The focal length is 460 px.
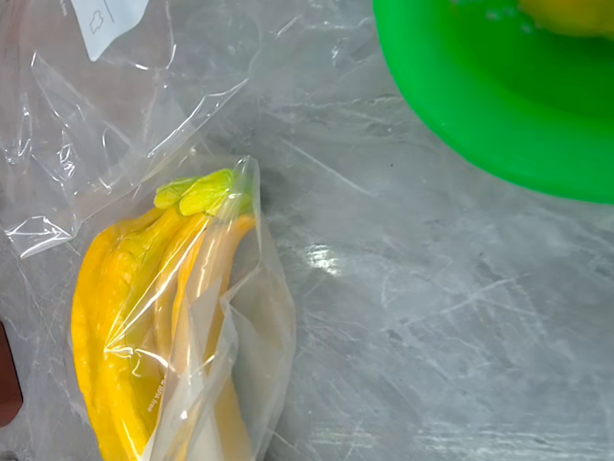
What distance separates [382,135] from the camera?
0.26 m

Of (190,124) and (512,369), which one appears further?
(190,124)

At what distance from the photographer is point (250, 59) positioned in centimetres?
30.1

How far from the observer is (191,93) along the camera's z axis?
1.075ft

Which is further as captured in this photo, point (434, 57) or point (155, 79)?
point (155, 79)

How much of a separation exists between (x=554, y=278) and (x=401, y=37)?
12.3 cm

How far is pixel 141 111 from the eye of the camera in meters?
0.35

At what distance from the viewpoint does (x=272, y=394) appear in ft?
0.91

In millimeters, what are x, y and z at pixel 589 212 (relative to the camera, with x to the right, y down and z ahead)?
(103, -6, 219)

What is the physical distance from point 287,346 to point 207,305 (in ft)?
0.20

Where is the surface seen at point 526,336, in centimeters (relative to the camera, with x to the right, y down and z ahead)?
(8.7, 4.2, 22.7)

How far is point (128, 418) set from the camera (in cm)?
26.2

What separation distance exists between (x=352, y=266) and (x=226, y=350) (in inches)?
3.16

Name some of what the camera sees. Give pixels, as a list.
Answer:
- bag [268, 330]

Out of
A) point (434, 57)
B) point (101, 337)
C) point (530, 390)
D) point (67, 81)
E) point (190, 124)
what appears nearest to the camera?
point (434, 57)

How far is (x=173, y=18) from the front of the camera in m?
0.34

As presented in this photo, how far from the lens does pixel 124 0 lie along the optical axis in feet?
1.21
